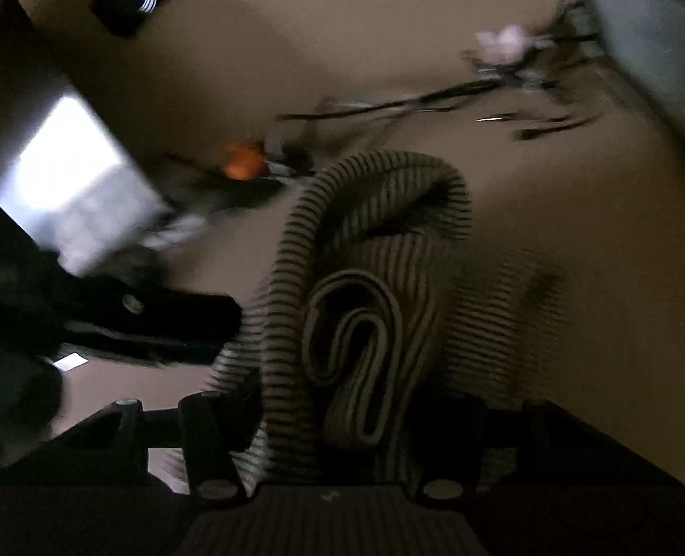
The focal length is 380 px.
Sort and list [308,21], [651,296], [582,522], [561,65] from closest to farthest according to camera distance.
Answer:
[582,522] → [651,296] → [561,65] → [308,21]

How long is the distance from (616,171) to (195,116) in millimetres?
527

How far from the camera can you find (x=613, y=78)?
0.273 metres

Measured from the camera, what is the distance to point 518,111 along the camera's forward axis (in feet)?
1.149

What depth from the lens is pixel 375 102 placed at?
422 millimetres

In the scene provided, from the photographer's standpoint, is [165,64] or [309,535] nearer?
[309,535]

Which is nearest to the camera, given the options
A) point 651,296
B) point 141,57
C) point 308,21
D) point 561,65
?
point 651,296

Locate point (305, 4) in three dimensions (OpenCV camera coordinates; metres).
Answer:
(-0.039, -0.303, 0.344)

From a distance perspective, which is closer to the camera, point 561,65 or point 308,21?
point 561,65

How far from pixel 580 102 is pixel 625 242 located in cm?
17.3

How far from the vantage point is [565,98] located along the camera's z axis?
303 mm

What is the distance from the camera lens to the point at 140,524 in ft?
0.140

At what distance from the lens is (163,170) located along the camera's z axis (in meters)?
0.434

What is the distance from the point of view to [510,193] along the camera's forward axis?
1.010 feet

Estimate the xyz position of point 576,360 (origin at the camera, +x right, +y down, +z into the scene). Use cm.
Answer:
(13.6, 4.6, 18.8)

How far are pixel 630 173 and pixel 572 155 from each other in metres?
0.062

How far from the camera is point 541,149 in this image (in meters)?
0.318

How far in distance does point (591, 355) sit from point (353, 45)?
381mm

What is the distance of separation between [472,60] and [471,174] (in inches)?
5.20

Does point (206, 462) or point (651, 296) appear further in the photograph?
point (651, 296)

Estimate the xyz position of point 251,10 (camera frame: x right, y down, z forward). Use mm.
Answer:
(-104, -315, 359)

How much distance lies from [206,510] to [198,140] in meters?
0.574

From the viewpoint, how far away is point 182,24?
38.3 cm
